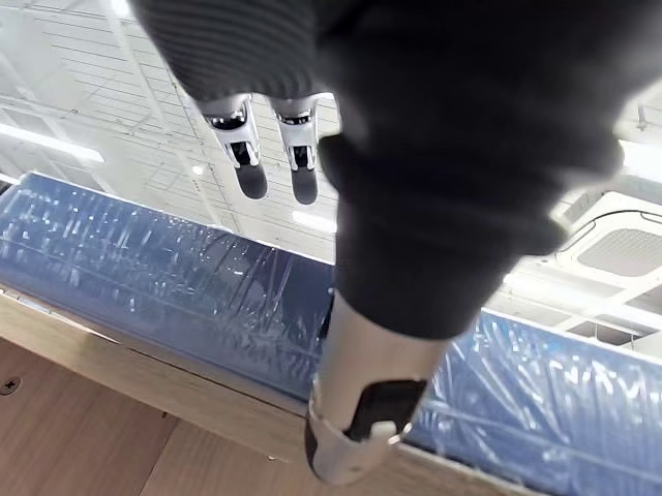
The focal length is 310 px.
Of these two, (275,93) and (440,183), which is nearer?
(440,183)

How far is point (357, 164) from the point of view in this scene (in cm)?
5.4

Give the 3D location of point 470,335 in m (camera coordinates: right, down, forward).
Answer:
(0.042, 0.025, 0.103)

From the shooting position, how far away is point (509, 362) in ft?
0.341

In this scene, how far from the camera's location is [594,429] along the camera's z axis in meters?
0.096

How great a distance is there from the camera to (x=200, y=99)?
0.094 meters

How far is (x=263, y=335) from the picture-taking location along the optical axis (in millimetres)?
112

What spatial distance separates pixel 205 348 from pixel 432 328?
84mm

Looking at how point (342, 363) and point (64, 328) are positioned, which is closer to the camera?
point (342, 363)

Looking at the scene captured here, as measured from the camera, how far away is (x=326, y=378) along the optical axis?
0.265 ft

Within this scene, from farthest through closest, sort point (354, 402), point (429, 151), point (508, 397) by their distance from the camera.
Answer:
point (508, 397) → point (354, 402) → point (429, 151)

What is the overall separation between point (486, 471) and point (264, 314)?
0.269 feet

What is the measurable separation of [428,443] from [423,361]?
32mm

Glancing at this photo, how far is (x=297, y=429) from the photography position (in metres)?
0.105

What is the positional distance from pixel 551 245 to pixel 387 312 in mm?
36

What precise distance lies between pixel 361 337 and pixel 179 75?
79mm

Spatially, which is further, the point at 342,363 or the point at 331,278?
the point at 331,278

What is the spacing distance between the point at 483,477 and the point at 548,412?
3.0cm

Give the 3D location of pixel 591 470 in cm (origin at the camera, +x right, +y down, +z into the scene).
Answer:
(7.3, 6.2, 9.1)

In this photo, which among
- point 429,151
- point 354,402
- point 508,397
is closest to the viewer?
point 429,151

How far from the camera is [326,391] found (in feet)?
0.264

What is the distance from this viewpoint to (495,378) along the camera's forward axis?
0.336 ft

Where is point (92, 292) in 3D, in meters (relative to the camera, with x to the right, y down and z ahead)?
(-0.066, 0.009, 0.083)
